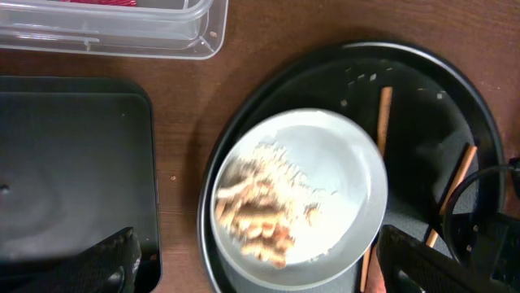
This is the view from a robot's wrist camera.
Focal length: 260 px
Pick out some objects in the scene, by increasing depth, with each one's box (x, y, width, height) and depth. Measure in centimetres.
1. clear plastic container: [0, 0, 228, 59], 23.7 cm
2. black rectangular tray: [0, 77, 161, 215], 23.8 cm
3. white bowl: [210, 109, 178, 181], 28.3 cm
4. wooden chopstick: [360, 87, 32, 205], 28.8 cm
5. black round tray: [197, 41, 307, 251], 30.5 cm
6. wooden chopstick: [426, 146, 51, 101], 32.0 cm

